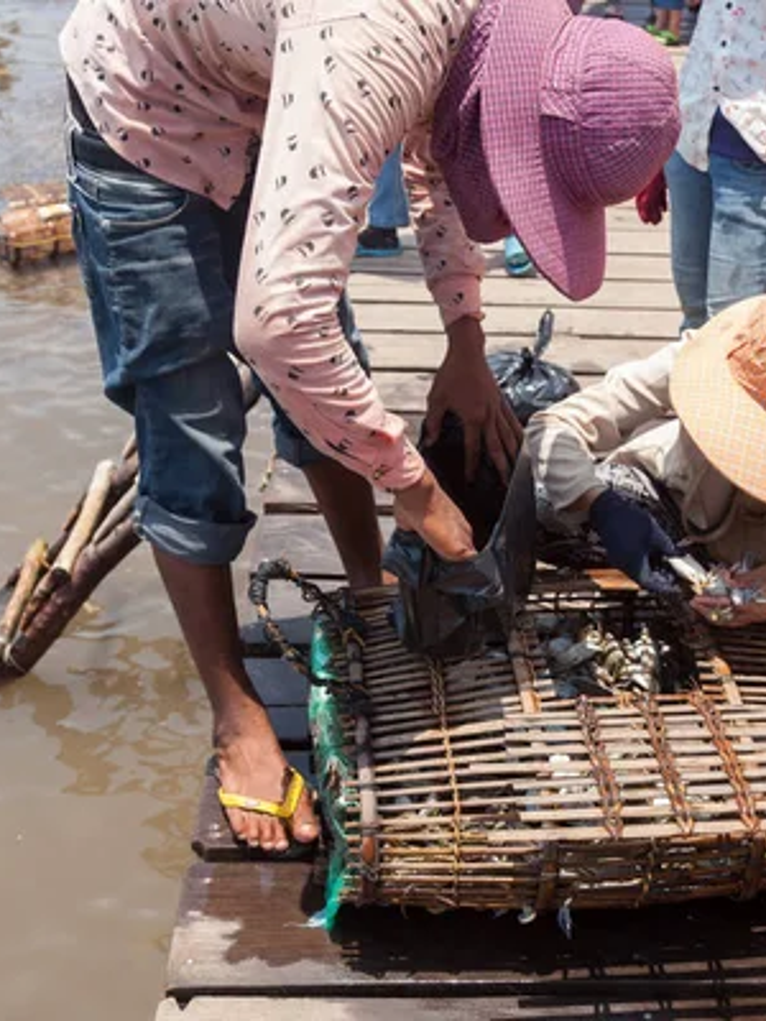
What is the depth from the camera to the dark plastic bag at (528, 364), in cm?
261.3
